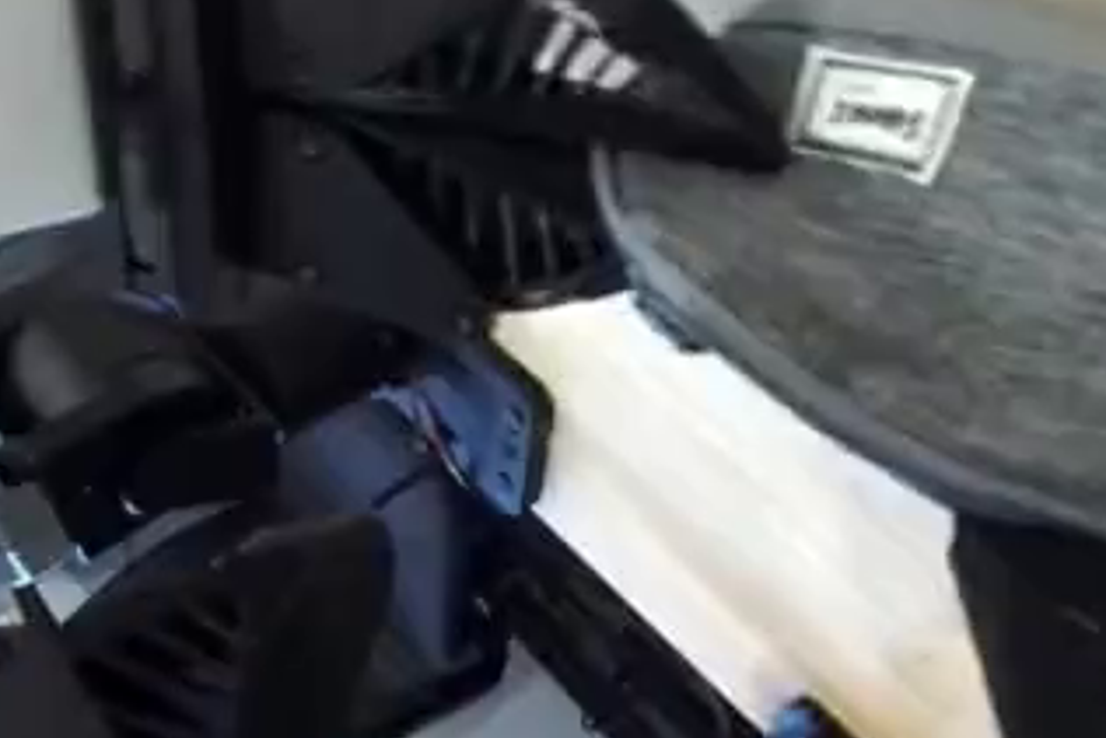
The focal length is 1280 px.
Question: How much jaw opening does the small white label at pixel (873, 106) require in centimeters? Leave out the unit.
Answer: 2.0

